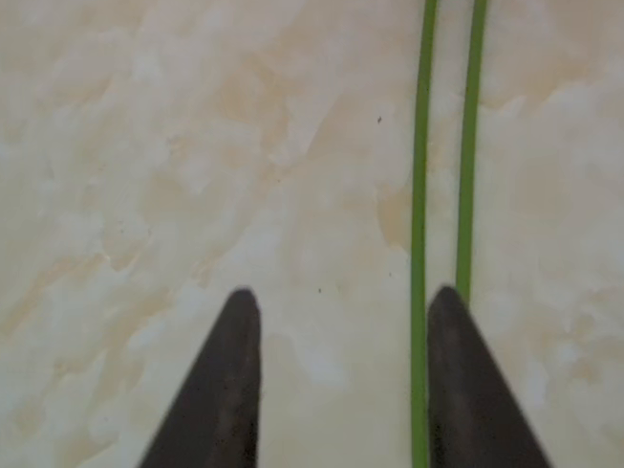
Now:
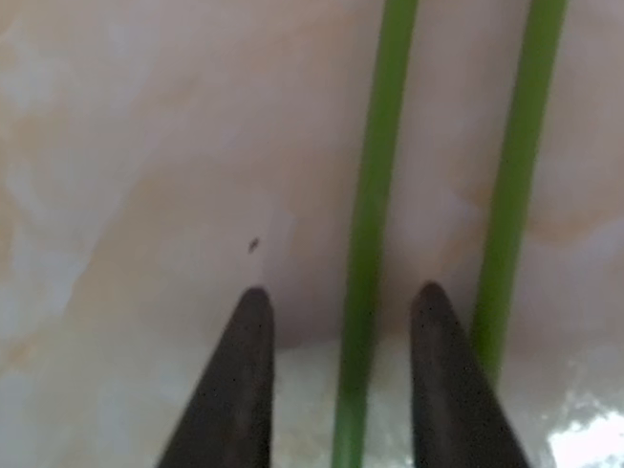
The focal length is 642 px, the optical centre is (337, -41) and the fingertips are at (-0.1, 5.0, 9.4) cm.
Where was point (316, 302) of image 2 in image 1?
[404, 140]
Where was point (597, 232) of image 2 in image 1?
[509, 103]
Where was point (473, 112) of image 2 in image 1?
[459, 62]
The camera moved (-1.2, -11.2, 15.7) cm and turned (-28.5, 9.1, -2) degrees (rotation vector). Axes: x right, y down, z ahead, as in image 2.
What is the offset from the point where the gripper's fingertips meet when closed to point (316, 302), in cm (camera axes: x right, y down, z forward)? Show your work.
Match in image 1: (404, 140)
Lens distortion: small
Corrected for the turn = (404, 140) rotated by (28.5, -9.1, 2) degrees = (299, -187)
Parallax in y = -187 - 302 = -489 px
Pixels from centre = -187 - (-41) = -146 px
Depth = (focal length * move down - pixels from centre * move ahead) / parallax = (642 * (-11.2) - (-146) * 15.7) / (-489) = (-7190.4 - (-2292.2)) / (-489) = -4898.2 / (-489) = 10.0 cm
Right of the camera ~ -0.3 cm
Down from the camera ~ 5.0 cm
From the fingertips = (right, down, depth) - fingertips = (-0.3, 5.0, 10.0) - (-0.1, 5.0, 9.4) = (-0.2, 0.0, 0.6) cm
Would closing now pinch that exact spot? maybe
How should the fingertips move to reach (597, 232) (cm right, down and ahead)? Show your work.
Match in image 1: (509, 103)
Lens distortion: small
Corrected for the turn = (509, 103) rotated by (28.5, -9.1, 2) degrees = (403, -219)
Parallax in y = -219 - 232 = -451 px
Pixels from centre = -219 - (-41) = -178 px
Depth = (focal length * move down - pixels from centre * move ahead) / parallax = (642 * (-11.2) - (-178) * 15.7) / (-451) = (-7190.4 - (-2794.6)) / (-451) = -4395.8 / (-451) = 9.7 cm
Right of the camera ~ 4.0 cm
Down from the camera ~ 3.9 cm
From the fingertips = (right, down, depth) - fingertips = (4.0, 3.9, 9.7) - (-0.1, 5.0, 9.4) = (4.1, -1.1, 0.3) cm
Would closing now pinch that exact spot? maybe
